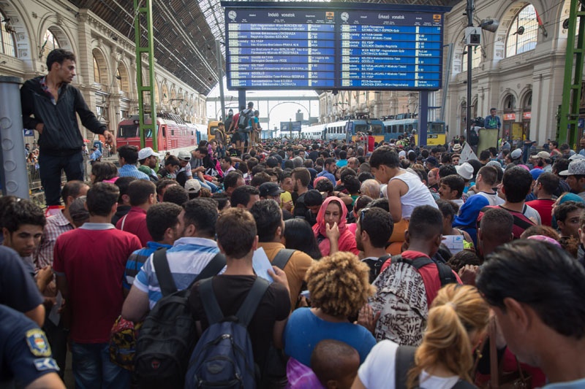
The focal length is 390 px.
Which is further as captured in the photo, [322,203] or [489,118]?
[489,118]

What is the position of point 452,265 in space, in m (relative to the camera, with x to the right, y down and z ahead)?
(1.18, 0.52, 2.86)

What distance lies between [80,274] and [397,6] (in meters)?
14.9

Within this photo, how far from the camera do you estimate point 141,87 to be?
836cm

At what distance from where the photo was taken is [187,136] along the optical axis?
31.2 m

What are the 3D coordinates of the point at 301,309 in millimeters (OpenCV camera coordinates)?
(49, 621, 2100)

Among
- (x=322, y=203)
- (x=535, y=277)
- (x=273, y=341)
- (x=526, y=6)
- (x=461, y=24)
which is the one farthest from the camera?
(x=461, y=24)

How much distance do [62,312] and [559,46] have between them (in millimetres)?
25960

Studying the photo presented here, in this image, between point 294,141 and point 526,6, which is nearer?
point 526,6

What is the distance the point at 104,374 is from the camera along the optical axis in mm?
2715

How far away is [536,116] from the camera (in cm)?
2275

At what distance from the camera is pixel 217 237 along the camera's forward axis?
7.09 feet

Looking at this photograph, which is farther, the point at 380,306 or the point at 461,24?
the point at 461,24

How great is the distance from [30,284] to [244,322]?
948 mm

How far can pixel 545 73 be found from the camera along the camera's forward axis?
71.6 ft

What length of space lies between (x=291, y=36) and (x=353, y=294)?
1367cm

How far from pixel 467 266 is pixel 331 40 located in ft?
43.5

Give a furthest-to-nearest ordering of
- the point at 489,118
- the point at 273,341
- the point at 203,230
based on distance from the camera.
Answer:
the point at 489,118 > the point at 203,230 > the point at 273,341

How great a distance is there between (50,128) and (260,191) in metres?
2.22

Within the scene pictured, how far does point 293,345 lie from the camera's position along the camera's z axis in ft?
6.64

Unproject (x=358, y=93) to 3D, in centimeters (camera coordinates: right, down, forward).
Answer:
(946, -1452, 5544)

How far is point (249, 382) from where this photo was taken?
186cm

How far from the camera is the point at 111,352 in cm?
238
